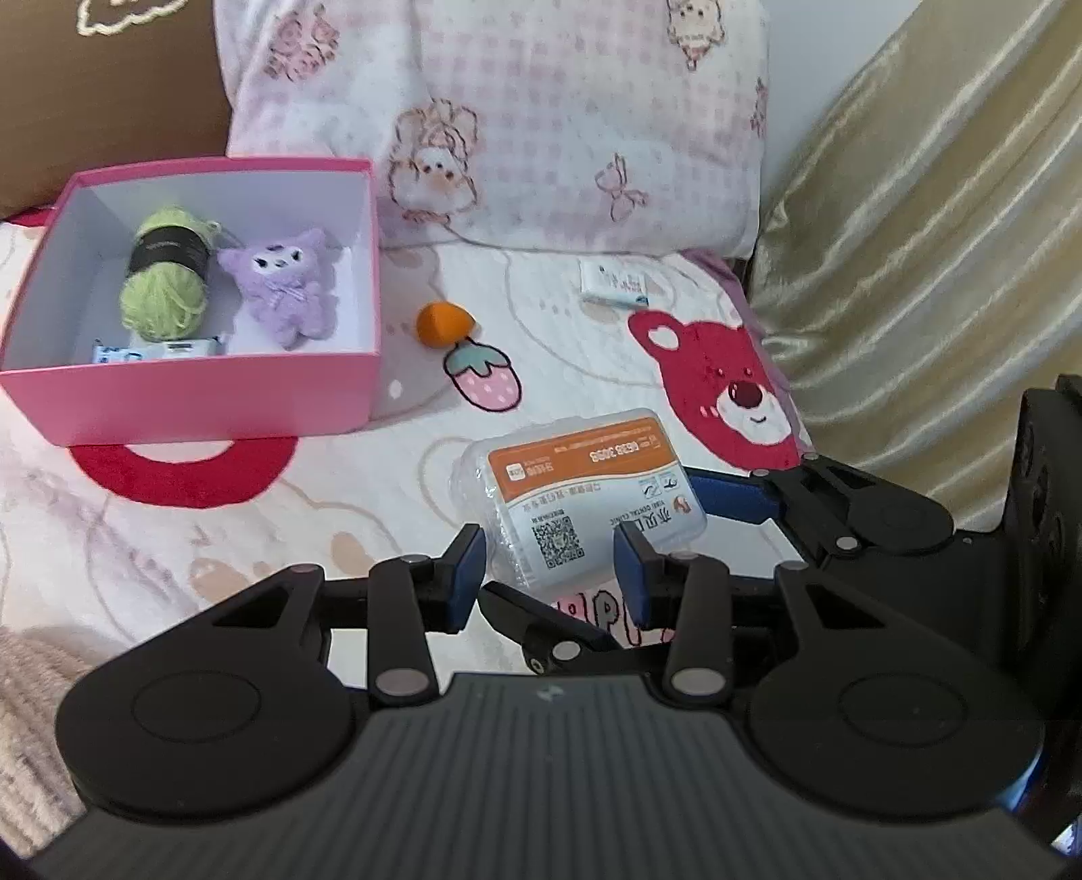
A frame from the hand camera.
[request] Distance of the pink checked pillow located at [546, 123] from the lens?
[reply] Maybe 18.0 in.
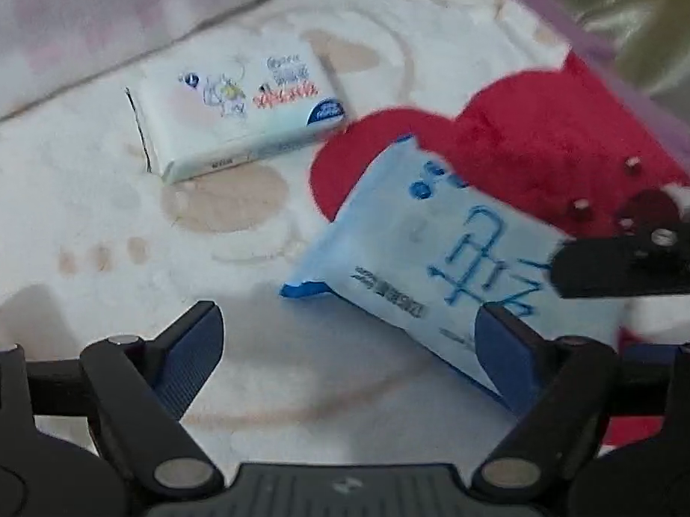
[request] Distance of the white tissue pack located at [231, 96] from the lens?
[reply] Maybe 8.7 in.
